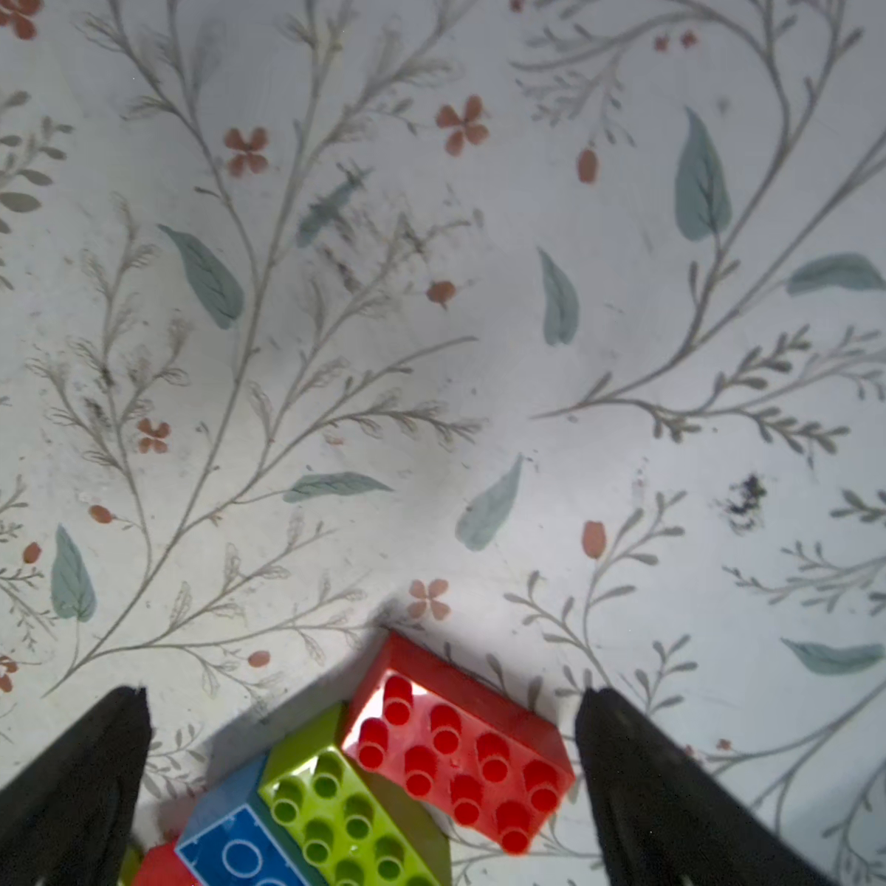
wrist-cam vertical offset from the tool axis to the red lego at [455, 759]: 6.2 cm down
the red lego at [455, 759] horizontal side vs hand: right
